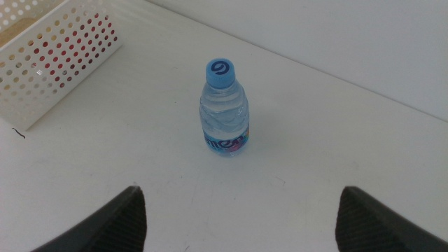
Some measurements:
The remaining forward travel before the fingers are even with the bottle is 0.240m.
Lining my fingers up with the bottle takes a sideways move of 0.005m to the left.
